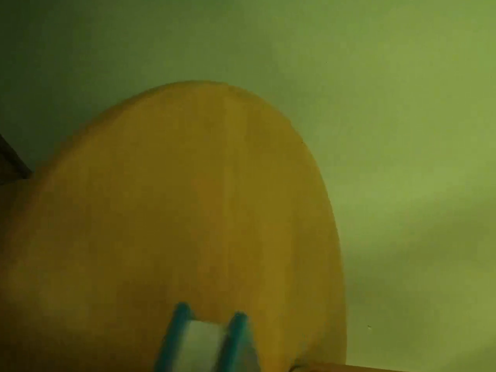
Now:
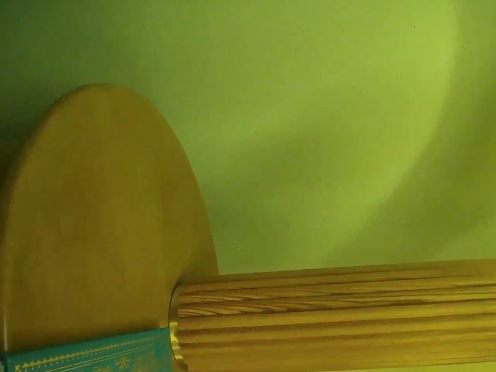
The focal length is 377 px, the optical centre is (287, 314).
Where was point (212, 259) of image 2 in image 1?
[341, 343]
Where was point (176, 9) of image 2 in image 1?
[343, 41]
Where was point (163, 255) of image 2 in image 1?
[283, 328]
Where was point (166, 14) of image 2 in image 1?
[330, 48]
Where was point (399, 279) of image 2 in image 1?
out of view
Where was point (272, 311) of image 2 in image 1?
out of view
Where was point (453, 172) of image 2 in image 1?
out of view
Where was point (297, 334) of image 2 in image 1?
out of view
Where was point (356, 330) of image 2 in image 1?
out of view
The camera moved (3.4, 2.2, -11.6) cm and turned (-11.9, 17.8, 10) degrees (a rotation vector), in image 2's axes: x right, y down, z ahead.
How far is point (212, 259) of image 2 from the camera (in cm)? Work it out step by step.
Match in image 1: (341, 343)
Lens distortion: small
Without the rotation = (341, 343) rotated by (11.9, -17.8, -10) degrees = (220, 265)
Shift in x = 220 − 212 = 8 px, too small to triangulate
Depth ≈ 59.4 cm
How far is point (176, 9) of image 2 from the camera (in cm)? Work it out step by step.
Match in image 1: (343, 41)
Lens distortion: too large to triangulate
Depth ≈ 40.7 cm
